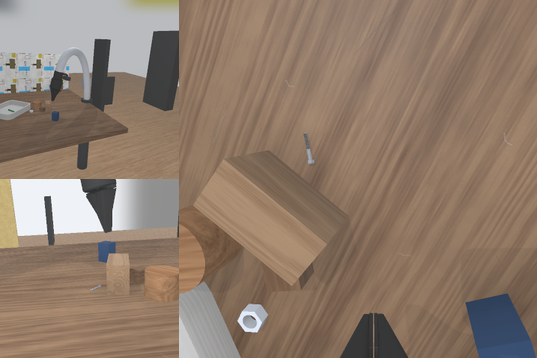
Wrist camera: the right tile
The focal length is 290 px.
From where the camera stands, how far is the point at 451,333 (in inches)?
8.91

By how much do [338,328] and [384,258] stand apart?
77 mm

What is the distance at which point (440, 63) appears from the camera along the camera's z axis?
0.190m

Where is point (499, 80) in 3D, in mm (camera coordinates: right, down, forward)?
(92, -65, 184)

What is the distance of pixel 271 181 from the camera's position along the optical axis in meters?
0.192

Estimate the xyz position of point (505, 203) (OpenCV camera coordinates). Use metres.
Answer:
(0.104, 0.018, 0.198)

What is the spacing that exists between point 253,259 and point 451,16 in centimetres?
23.5

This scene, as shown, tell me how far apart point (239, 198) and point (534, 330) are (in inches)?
9.10

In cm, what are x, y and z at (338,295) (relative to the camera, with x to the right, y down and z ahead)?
(-1.5, 9.5, 24.0)

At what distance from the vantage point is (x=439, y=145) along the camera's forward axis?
0.657ft

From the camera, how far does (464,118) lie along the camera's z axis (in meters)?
0.193

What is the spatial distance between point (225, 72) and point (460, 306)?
0.250 m

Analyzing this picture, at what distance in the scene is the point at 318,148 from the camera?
0.220 metres

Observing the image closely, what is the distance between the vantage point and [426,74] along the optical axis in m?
0.193

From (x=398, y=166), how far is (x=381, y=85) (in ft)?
0.190

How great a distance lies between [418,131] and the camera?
0.202m

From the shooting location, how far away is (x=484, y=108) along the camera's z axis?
189 mm
